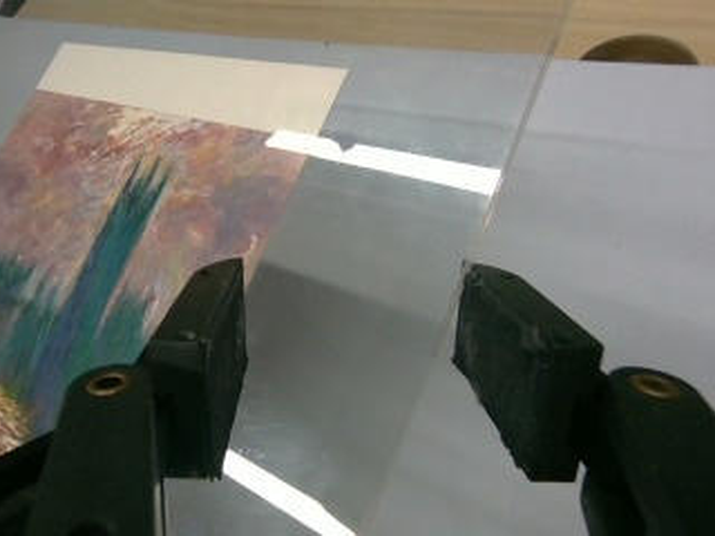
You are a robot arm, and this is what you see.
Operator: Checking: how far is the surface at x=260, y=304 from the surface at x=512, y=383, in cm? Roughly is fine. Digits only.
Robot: 15
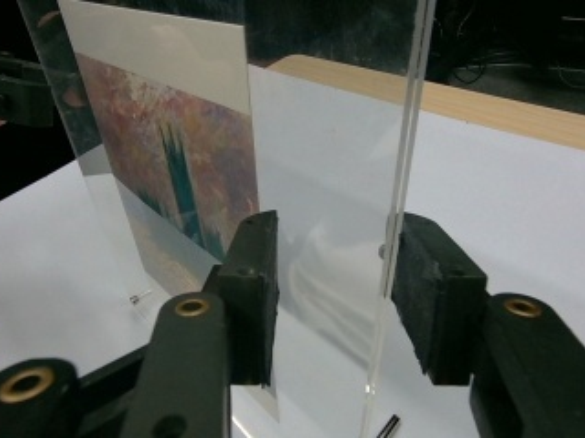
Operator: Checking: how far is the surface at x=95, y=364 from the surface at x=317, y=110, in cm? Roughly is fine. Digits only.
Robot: 31
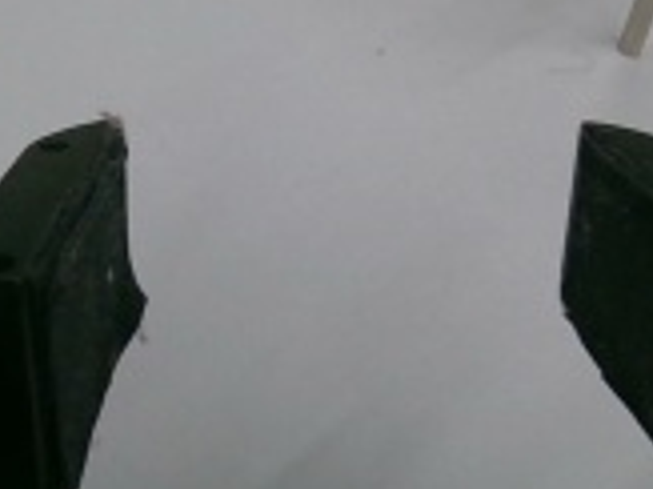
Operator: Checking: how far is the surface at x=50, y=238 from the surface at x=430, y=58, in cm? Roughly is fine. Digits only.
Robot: 15
